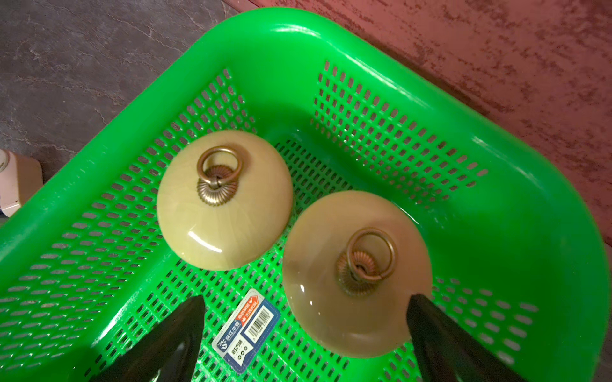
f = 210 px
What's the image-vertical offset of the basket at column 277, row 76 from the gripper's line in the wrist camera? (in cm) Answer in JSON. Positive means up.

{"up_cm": 8.6}

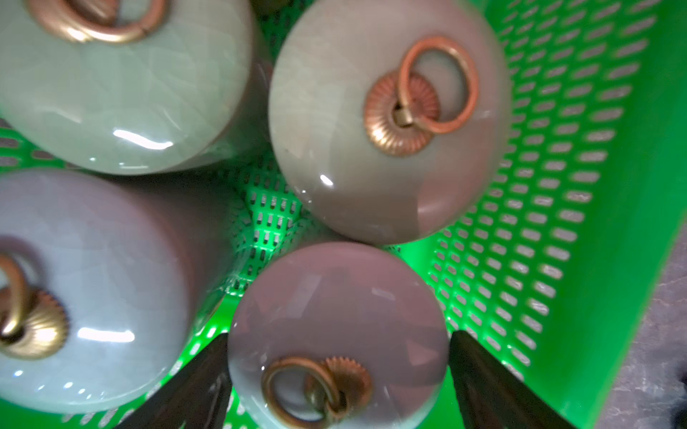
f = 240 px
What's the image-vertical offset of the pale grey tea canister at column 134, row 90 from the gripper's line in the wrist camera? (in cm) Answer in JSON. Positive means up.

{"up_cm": 8.6}

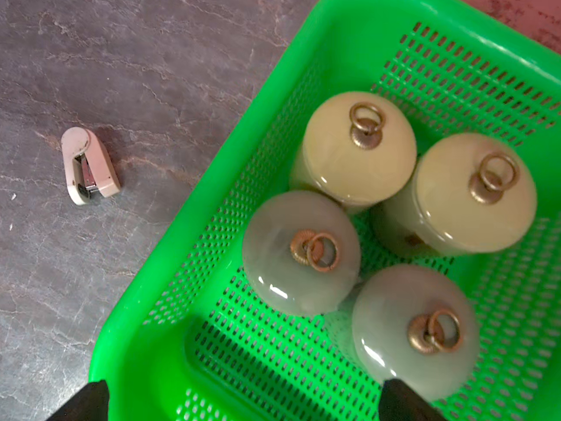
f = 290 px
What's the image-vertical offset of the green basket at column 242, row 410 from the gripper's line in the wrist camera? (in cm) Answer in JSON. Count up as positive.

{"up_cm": -16.0}

